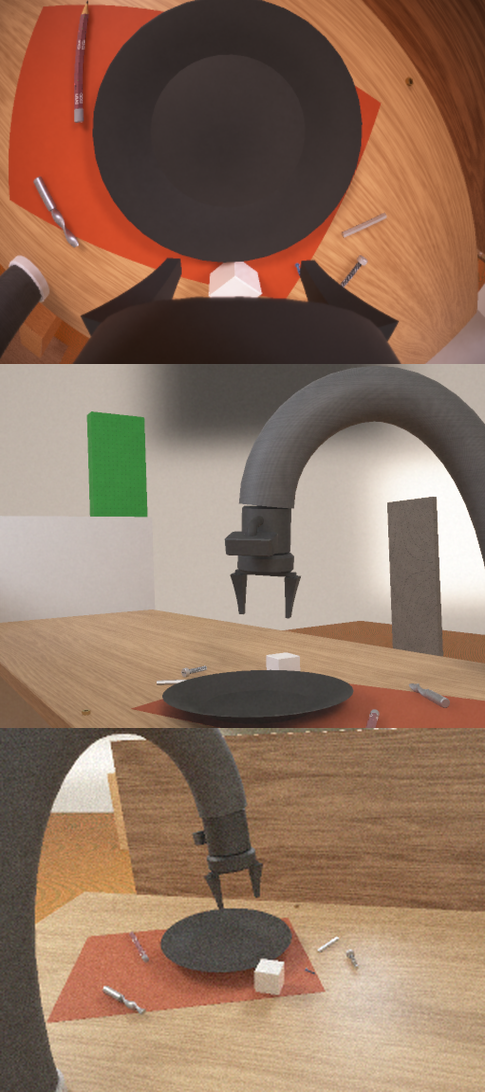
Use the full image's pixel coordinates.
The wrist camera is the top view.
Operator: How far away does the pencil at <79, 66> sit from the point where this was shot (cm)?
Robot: 15.6 cm
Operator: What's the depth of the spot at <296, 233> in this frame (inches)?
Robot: 8.3 in
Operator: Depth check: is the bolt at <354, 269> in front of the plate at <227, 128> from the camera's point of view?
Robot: No
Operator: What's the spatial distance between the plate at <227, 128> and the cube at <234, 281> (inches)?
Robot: 5.7 in
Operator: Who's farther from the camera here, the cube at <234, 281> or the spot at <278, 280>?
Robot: The spot at <278, 280>
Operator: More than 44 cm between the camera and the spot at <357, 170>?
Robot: No
